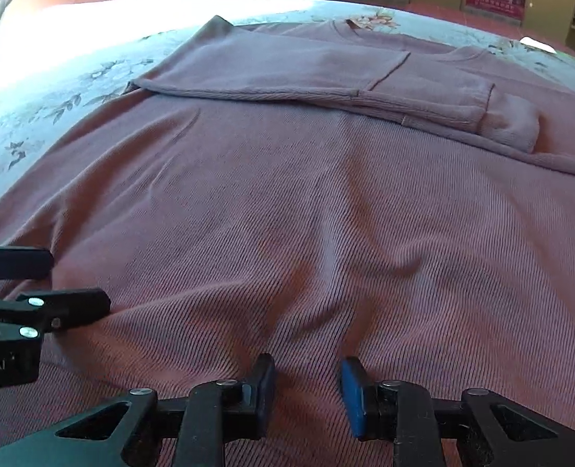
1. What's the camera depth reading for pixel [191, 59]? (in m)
0.405
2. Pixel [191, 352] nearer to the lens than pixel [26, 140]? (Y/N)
Y
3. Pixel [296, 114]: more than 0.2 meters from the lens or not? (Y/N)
Y
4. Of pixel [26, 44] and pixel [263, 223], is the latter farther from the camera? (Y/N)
N
